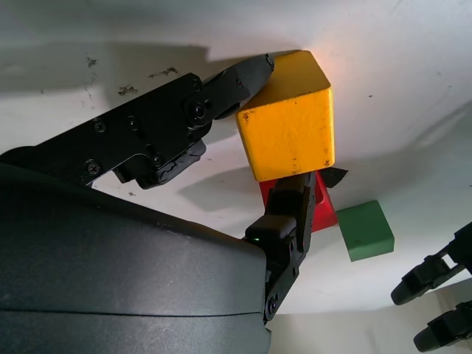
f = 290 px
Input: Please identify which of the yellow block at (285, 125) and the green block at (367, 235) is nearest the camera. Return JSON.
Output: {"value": "yellow block"}
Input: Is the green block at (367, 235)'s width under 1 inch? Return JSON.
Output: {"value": false}
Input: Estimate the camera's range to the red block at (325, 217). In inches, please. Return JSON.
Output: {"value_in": 8.9}
